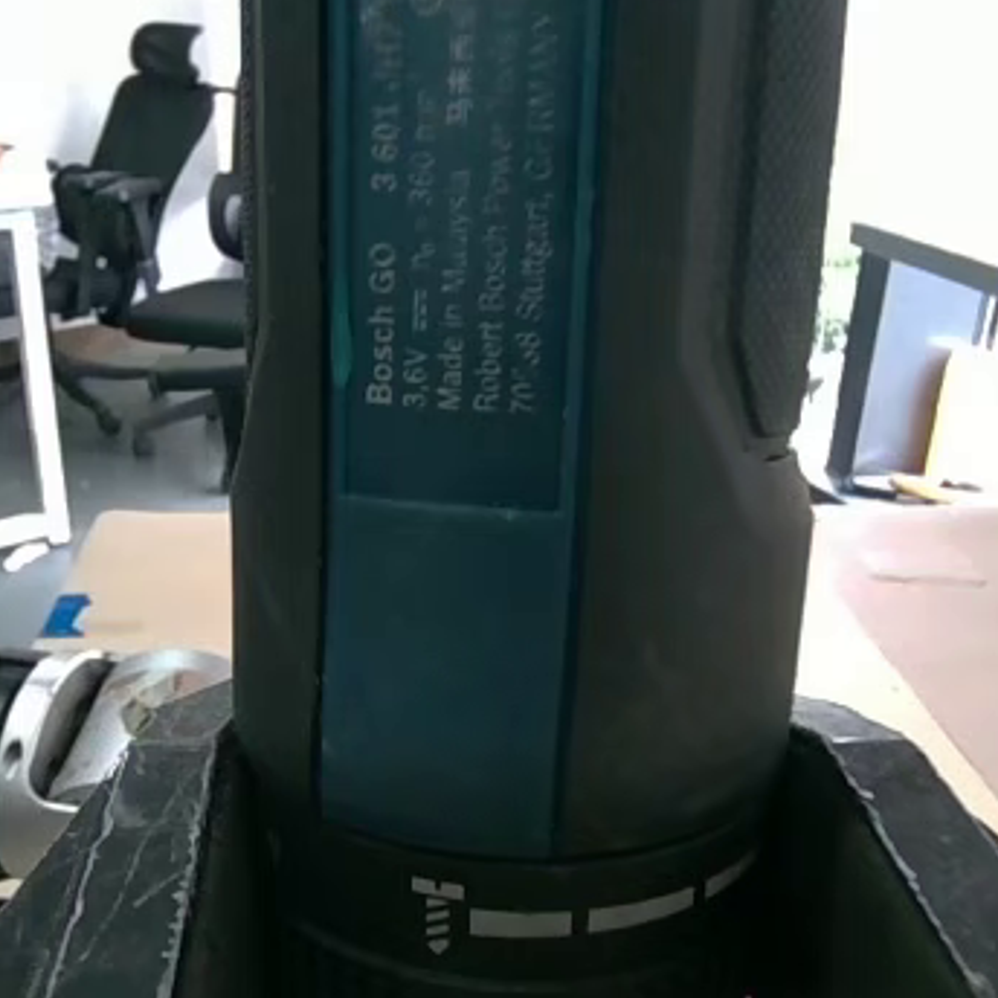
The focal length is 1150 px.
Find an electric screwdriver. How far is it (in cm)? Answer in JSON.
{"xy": [541, 126], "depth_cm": 5.9}
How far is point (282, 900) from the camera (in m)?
0.077
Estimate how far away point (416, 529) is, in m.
0.066
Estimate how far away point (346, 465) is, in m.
0.066
